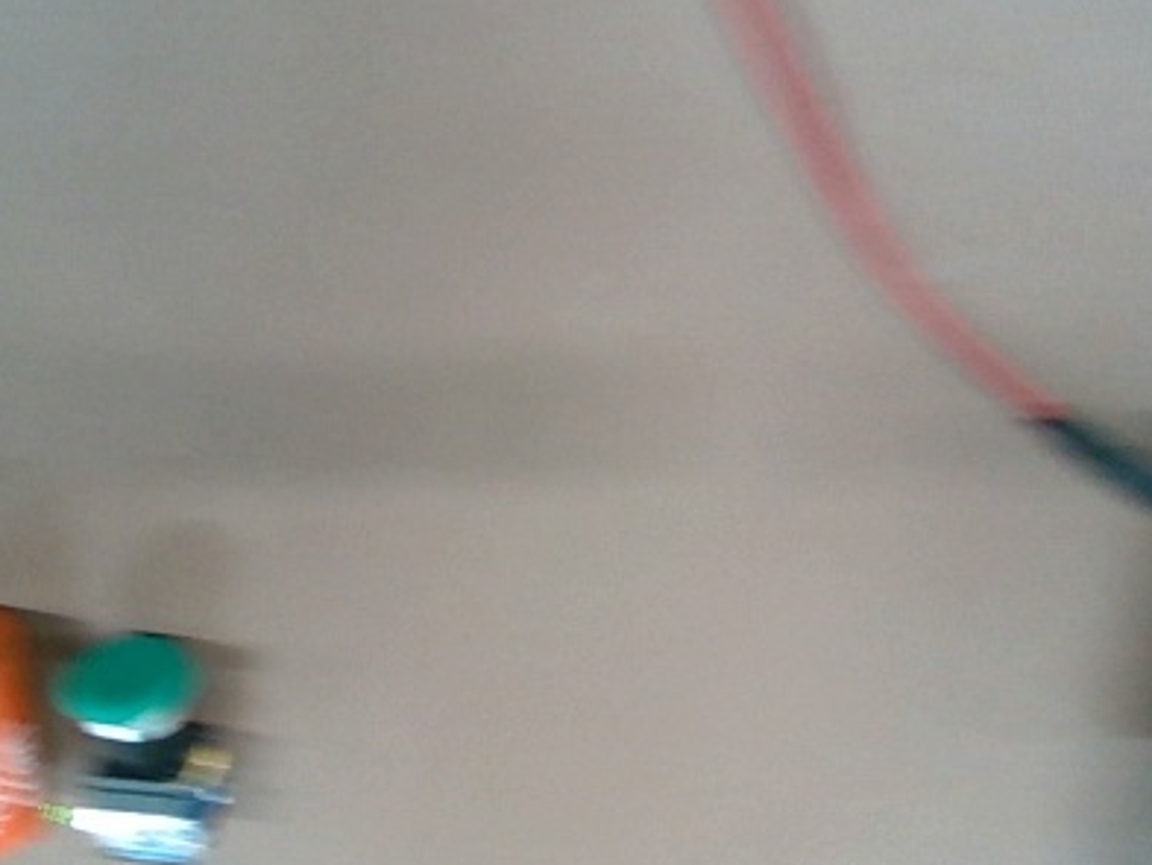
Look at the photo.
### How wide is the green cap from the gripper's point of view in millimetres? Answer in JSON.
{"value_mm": 43}

